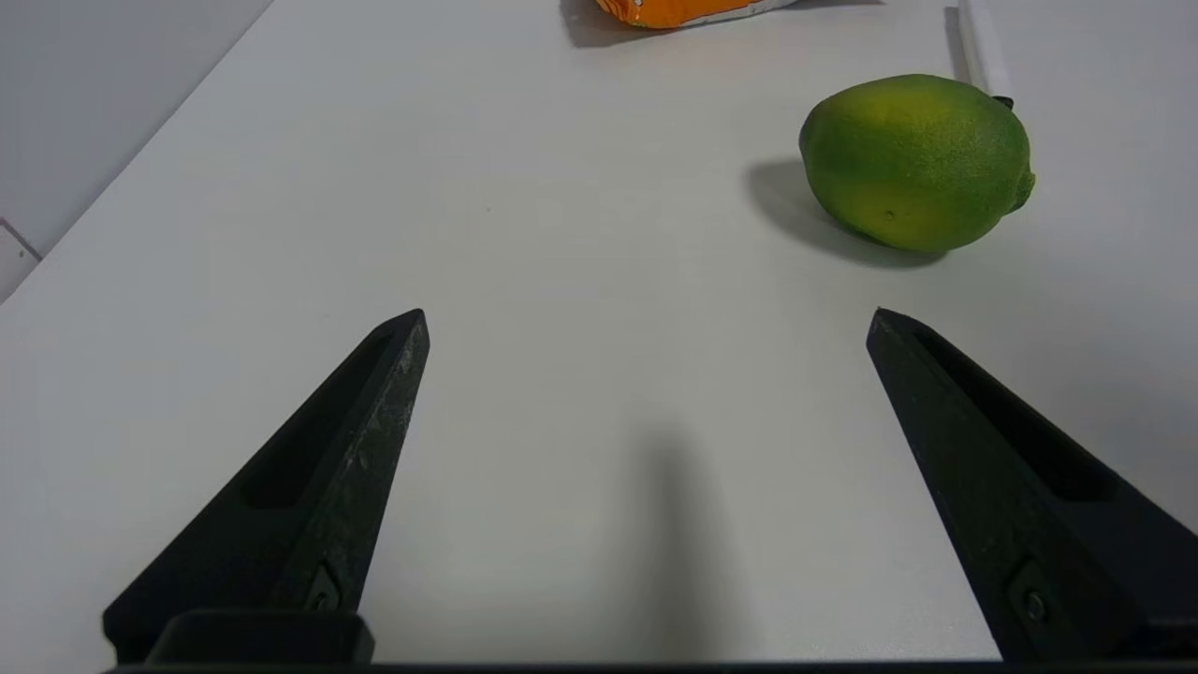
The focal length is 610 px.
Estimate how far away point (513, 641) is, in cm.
19.3
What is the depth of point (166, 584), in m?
0.08
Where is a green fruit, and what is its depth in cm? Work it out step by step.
Location: (917, 159)
Opposite edges: (896, 76), (942, 253)
Size in the image = √((942 − 896)² + (253 − 76)²) = 183 px
Actual size ≈ 8.1 cm
Distance = focal length × actual size / size in the image = 610 × 8.1 / 183 = 27.0 cm
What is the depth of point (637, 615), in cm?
19.6
